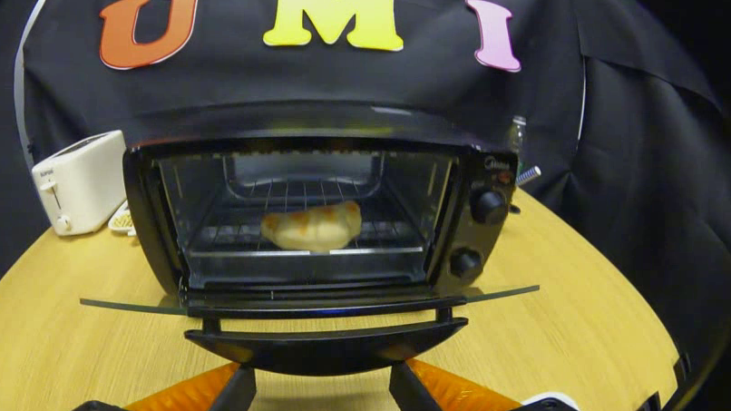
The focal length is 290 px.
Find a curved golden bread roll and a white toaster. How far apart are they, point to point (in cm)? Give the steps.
Curved golden bread roll: pixel (316, 230), depth ≈ 24.0 cm
White toaster: pixel (87, 190), depth ≈ 33.9 cm
Gap in the image plane ≈ 38.9 cm
Depth gap = 33.9 - 24.0 = 9.9 cm
Straight-line distance = √(gap in the image plane² + depth gap²) = √(38.9² + 9.9²) = 40.1 cm
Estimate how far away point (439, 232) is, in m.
0.231
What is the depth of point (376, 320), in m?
0.258
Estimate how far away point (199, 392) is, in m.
0.098
